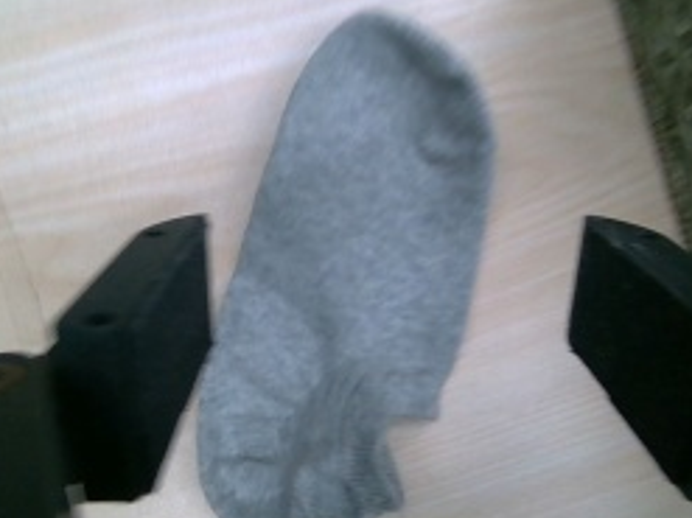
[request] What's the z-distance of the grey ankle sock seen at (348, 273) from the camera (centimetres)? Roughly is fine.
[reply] 19
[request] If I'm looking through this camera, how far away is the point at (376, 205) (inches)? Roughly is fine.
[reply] 8
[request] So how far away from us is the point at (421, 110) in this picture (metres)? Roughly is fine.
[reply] 0.19
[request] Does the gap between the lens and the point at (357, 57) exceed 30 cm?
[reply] no
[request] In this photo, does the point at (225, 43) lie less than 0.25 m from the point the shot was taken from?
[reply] yes
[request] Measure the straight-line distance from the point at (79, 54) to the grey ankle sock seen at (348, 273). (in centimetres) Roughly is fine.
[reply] 11
